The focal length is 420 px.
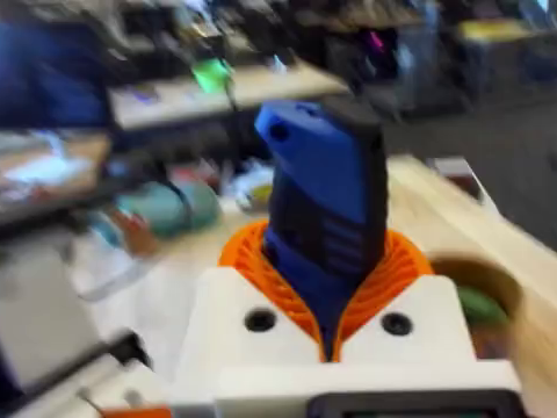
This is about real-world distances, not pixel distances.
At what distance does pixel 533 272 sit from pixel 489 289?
164 millimetres

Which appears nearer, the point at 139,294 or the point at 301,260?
the point at 301,260

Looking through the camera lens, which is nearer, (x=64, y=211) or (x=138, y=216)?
(x=64, y=211)

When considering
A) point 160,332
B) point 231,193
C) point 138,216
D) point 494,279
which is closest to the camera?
point 494,279

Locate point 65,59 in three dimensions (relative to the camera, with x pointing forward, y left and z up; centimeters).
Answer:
(115.3, 55.3, 39.1)

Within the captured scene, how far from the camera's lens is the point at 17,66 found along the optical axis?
1.173 m

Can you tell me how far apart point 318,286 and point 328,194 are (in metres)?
0.035

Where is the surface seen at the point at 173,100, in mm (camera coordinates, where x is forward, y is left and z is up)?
(1735, 417, 435)

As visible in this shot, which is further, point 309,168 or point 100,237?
point 100,237

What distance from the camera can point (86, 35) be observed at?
1.119m

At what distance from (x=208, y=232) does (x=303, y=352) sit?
723 mm

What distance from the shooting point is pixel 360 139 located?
0.132m

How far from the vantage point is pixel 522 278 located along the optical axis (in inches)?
23.24

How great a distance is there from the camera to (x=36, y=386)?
1.001ft

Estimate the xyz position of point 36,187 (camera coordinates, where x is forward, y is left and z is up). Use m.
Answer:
(1.218, 0.657, 0.059)

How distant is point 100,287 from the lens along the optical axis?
0.717m

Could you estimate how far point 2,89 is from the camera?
1.206 metres

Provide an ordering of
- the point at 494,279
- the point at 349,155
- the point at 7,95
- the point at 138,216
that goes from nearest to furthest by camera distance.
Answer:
the point at 349,155
the point at 494,279
the point at 138,216
the point at 7,95

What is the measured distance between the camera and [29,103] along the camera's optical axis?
1221 mm

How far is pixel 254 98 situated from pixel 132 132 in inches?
19.02

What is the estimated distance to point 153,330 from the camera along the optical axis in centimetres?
61.3

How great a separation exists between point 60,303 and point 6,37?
3.609 feet

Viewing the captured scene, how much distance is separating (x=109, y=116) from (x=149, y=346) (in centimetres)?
82.9
